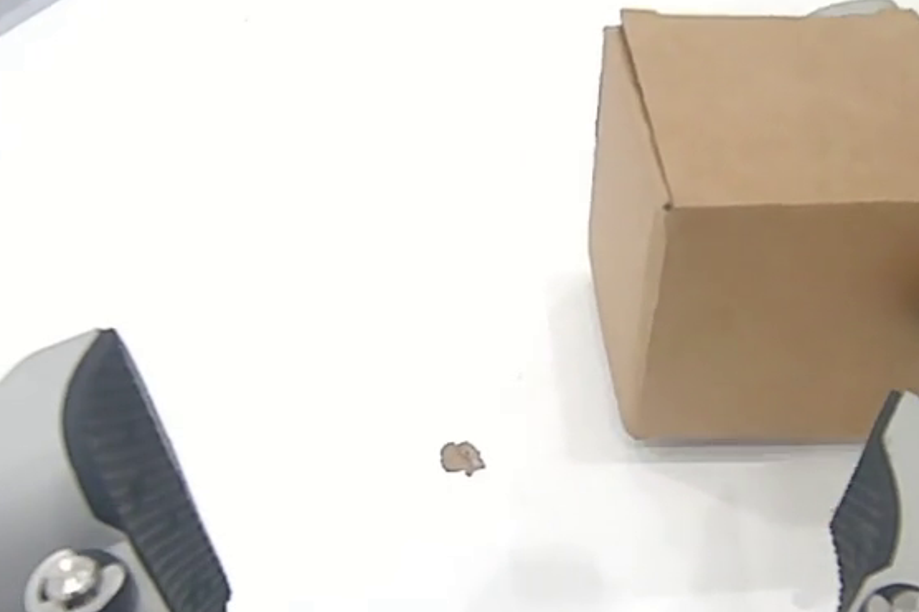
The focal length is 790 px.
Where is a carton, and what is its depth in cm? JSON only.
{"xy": [791, 230], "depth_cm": 16.3}
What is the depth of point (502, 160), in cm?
32.8
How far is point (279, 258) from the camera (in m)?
0.29
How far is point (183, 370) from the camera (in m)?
0.26
